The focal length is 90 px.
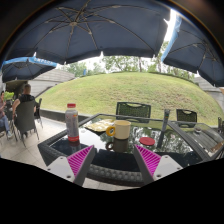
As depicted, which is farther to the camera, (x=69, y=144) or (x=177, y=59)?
(x=177, y=59)

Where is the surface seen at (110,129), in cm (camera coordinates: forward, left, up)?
(41.4, 0.8, -8.5)

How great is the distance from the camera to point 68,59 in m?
2.044

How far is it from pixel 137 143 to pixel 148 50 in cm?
200.0

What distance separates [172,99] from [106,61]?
14.143ft

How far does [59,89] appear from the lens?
506.1 cm

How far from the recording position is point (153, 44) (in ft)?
4.091

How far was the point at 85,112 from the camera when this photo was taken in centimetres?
321.9

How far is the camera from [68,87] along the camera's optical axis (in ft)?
16.382

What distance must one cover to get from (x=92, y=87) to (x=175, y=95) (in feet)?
14.365

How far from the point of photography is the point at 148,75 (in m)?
4.835

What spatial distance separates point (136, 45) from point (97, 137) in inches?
77.45

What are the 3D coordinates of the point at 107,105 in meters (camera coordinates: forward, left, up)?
(3.386, 0.180, 0.245)

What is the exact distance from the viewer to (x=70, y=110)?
1.131ft

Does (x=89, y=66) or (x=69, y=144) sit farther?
(x=89, y=66)

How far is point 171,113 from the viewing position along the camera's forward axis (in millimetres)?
2745

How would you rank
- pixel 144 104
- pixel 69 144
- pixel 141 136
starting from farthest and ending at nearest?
pixel 144 104 > pixel 141 136 > pixel 69 144
